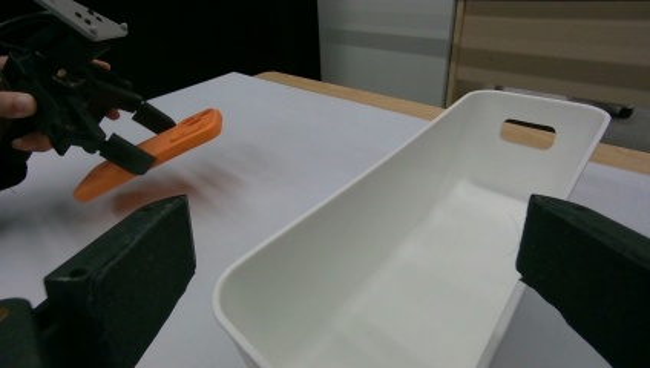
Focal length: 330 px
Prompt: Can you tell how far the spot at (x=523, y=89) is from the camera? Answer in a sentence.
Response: The spot at (x=523, y=89) is at a depth of 1.276 m.

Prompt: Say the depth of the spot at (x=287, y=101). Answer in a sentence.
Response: The spot at (x=287, y=101) appears at a camera distance of 0.565 m.

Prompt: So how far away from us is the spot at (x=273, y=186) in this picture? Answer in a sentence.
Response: In this image, the depth of the spot at (x=273, y=186) is roughly 0.360 m.

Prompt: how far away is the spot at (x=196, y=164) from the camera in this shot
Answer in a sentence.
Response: Measured from the camera, the spot at (x=196, y=164) is 0.414 m away.

